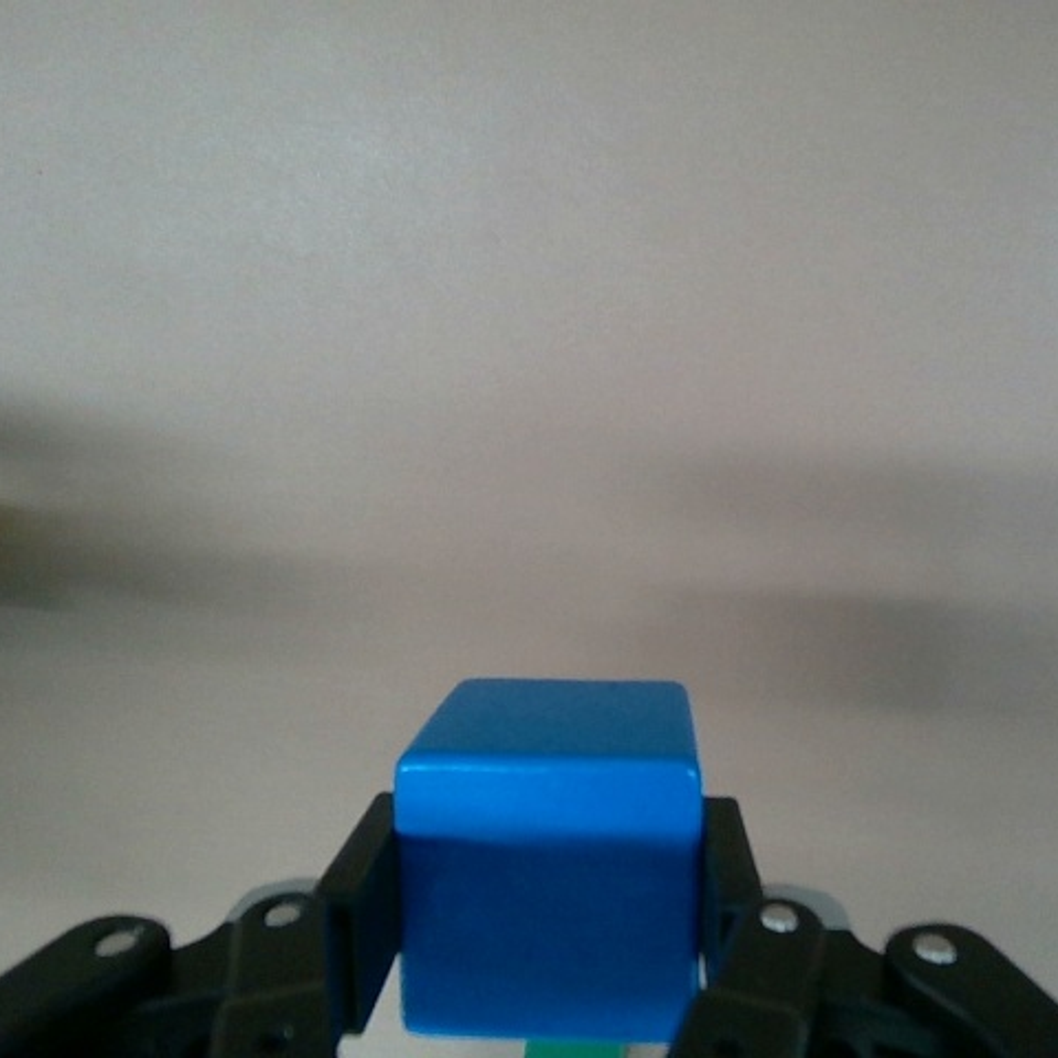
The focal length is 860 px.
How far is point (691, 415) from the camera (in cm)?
39.0
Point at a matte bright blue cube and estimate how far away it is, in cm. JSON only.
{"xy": [547, 882], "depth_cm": 13.3}
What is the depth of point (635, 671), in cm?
42.3
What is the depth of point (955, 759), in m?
0.42
